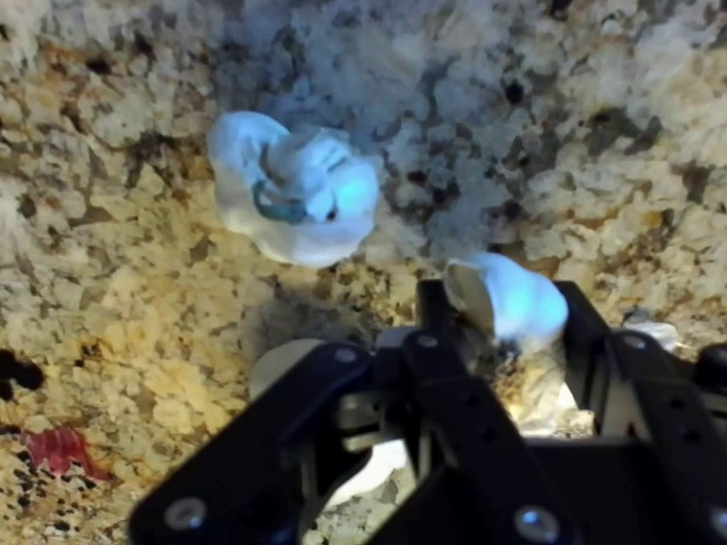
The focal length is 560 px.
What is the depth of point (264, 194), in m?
0.16
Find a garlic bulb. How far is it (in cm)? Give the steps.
Location: (296, 186)
Edges: (215, 175), (374, 210)
Span in the image = √((374 - 215)² + (210 - 175)²) = 163 px
Real span ≈ 4.8 cm
Distance from the camera = focal length · real span / span in the image = 560 · 4.8 / 163 = 16.5 cm
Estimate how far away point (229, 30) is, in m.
0.17
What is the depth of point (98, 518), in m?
0.26
